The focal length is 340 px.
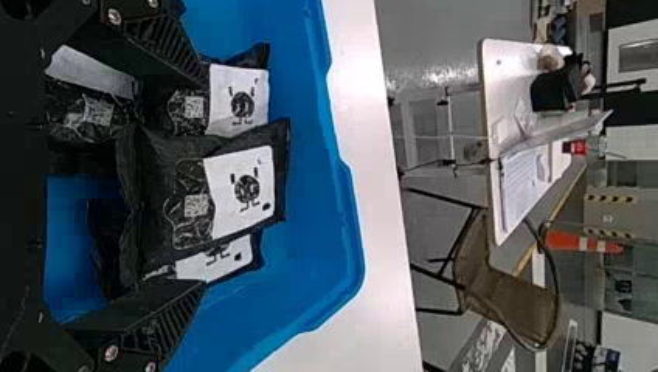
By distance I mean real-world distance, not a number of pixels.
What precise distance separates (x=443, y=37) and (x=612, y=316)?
28.819ft

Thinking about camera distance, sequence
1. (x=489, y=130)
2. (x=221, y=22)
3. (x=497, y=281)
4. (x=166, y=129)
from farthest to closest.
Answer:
1. (x=497, y=281)
2. (x=489, y=130)
3. (x=221, y=22)
4. (x=166, y=129)

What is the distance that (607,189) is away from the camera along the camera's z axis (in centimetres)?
661.1

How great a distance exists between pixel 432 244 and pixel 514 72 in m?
1.371

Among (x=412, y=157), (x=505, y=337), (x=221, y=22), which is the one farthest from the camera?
(x=505, y=337)

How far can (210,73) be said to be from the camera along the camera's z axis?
0.225 m

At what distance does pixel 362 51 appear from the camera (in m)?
0.424

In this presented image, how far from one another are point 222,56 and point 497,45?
92.5cm

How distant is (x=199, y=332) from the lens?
259mm

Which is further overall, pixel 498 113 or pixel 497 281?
pixel 497 281

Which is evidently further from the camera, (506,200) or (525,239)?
(525,239)

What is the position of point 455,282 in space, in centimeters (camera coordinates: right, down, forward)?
(53.5, 41.8, 142.0)

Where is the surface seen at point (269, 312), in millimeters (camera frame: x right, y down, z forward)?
(-50, 106, 278)

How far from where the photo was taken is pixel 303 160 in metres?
0.305

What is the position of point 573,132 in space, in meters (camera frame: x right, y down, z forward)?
(0.649, -0.139, 0.885)

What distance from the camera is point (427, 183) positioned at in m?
2.137

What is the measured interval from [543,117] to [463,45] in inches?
54.86

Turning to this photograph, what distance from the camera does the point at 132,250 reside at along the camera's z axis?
192mm

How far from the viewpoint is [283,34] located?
0.278 meters

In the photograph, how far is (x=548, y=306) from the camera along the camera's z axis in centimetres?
159.8

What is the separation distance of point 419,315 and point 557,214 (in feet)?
14.338

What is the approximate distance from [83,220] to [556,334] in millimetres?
1898

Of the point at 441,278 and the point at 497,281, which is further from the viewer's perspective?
the point at 497,281
